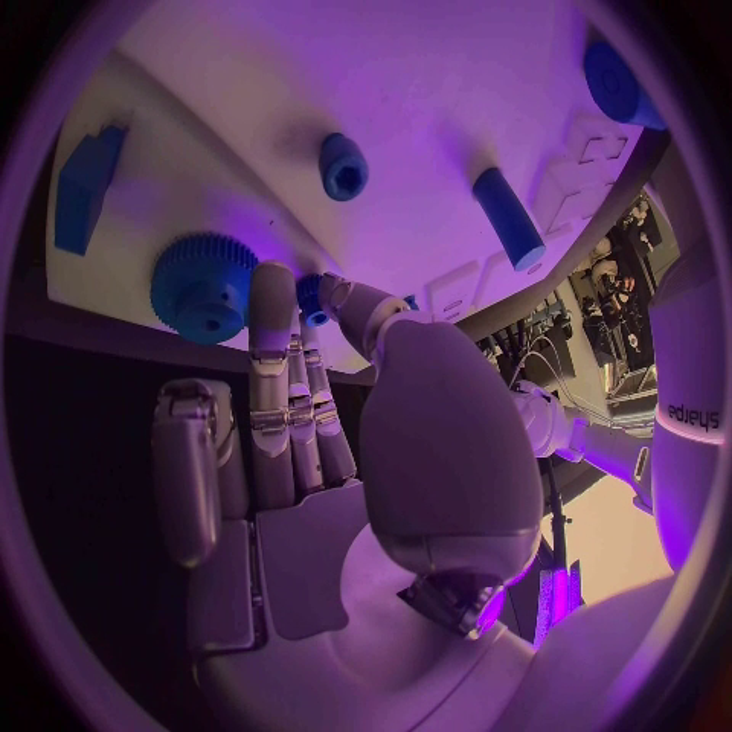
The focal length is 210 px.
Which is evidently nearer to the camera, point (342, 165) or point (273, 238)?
point (342, 165)

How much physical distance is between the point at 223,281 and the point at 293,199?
46mm

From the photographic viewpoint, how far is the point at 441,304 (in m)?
0.210

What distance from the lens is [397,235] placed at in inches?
4.18

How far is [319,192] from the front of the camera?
6.5 cm

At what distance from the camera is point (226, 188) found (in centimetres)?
5.8

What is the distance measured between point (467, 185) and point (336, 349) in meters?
0.195

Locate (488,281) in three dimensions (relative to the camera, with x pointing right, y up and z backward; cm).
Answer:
(14.1, 7.3, -19.2)

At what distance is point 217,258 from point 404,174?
0.083 m

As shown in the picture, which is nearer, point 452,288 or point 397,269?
point 397,269

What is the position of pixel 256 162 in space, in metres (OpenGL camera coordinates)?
(-0.031, 0.049, -0.046)

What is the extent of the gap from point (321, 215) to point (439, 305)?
0.175 m

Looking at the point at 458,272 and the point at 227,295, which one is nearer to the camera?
the point at 227,295

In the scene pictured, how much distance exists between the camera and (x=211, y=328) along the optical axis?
91mm

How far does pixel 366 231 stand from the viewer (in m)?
0.094

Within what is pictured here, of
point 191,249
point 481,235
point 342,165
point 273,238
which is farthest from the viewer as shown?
point 481,235

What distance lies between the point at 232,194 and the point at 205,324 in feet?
0.174

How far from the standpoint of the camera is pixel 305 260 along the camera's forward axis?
10.9 centimetres

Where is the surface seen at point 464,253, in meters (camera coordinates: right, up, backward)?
(0.087, 0.074, -0.148)

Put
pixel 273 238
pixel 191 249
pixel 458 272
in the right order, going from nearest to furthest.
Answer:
1. pixel 191 249
2. pixel 273 238
3. pixel 458 272

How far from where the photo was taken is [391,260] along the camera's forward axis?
0.128m

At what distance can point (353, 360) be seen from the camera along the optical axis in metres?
0.310
